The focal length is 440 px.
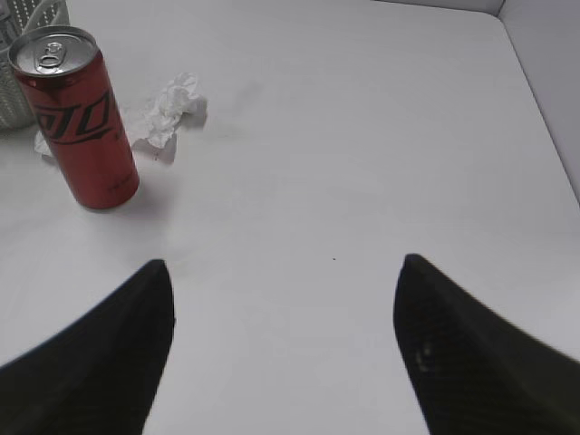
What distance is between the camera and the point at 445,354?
9.1cm

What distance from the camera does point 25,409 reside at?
0.060m

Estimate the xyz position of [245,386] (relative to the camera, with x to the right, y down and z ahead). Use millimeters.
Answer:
(-32, 126, 303)

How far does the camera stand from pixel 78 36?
30.0cm

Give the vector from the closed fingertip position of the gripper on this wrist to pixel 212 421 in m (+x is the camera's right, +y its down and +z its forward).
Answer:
(-0.050, 0.117, 0.167)

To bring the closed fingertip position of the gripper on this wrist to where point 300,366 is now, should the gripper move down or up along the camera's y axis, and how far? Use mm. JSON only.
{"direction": "down", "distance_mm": 91}

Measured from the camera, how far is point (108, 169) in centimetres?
35.1

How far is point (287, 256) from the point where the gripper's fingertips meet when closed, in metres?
0.250

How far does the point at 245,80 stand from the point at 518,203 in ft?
1.038

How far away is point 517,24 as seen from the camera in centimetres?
59.5

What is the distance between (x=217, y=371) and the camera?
1.012ft

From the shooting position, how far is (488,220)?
16.17 inches

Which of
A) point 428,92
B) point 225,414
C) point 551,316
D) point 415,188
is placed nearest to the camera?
point 225,414

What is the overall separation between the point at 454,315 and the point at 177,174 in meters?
0.360

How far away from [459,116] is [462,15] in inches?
8.90

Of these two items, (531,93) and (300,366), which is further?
(531,93)

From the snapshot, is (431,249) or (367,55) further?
(367,55)

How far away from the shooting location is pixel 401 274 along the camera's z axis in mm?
114

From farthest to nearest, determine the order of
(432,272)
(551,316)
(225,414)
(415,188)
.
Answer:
1. (415,188)
2. (551,316)
3. (225,414)
4. (432,272)

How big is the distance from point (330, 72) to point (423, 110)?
0.118m

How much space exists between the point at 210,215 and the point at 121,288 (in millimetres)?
293

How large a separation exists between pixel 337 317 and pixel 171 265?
5.40 inches

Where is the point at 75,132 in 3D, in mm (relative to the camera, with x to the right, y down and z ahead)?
(-151, -48, 312)

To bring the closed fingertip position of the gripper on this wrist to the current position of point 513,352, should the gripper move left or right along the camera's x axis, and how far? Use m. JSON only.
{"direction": "right", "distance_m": 0.038}

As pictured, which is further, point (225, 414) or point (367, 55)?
point (367, 55)

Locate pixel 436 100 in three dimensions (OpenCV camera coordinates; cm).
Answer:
(16.7, -11.7, 51.7)

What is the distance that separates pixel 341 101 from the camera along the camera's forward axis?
19.78 inches
